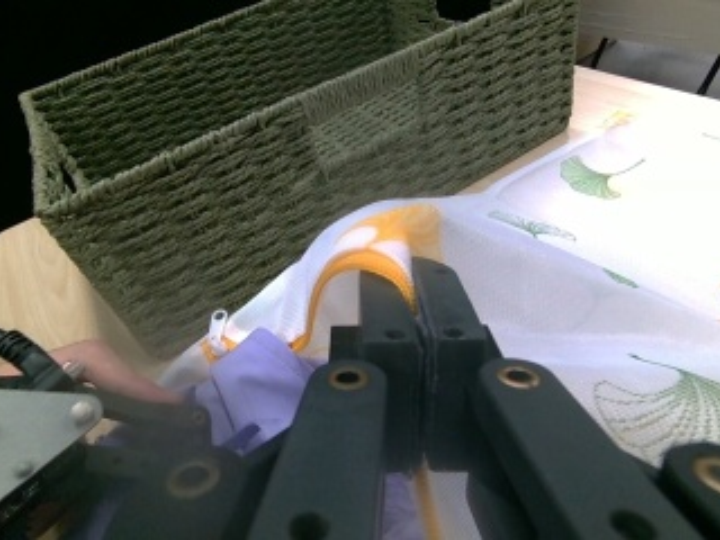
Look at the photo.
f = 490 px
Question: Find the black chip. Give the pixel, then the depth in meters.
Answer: not in frame

Question: Identify whichever of the point at [343, 82] and the point at [718, 127] lies farther from the camera.
Answer: point at [718, 127]

Question: Now determine: the point at [111, 493] or the point at [424, 136], which is farther from the camera?
Answer: point at [424, 136]

